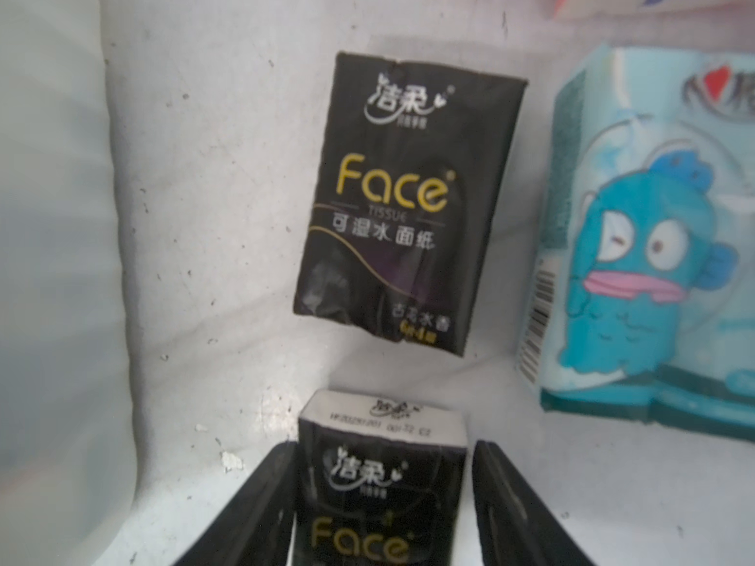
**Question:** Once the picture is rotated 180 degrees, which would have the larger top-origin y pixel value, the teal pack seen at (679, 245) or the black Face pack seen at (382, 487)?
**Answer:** the teal pack

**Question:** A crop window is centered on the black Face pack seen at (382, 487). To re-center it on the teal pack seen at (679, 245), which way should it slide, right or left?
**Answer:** right

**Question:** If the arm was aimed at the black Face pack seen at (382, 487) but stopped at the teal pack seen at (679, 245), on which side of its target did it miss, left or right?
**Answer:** right

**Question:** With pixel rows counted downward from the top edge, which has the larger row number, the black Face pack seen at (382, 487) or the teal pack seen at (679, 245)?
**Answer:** the black Face pack

